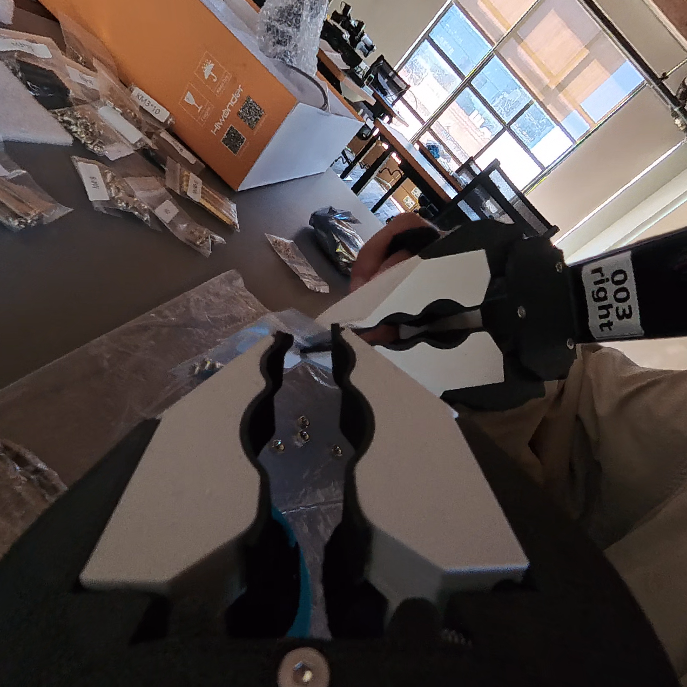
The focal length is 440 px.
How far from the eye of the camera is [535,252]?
0.741 ft

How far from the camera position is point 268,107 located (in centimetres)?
34.2

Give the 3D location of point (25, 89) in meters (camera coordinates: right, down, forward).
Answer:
(-0.184, -0.143, 0.248)

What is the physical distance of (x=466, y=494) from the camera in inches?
3.02

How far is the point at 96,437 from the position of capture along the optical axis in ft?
0.484

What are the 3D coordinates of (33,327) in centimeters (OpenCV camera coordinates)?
(-11.9, -0.5, 15.8)

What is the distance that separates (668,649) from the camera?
27.9cm

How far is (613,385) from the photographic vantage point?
1.295 ft

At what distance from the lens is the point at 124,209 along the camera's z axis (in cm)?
24.4

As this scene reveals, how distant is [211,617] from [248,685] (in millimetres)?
12

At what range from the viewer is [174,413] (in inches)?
3.63

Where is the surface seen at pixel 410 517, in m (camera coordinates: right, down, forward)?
(0.011, 0.030, 0.072)

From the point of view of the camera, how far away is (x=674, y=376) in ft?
1.260

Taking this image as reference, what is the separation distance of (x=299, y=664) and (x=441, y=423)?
0.056 m
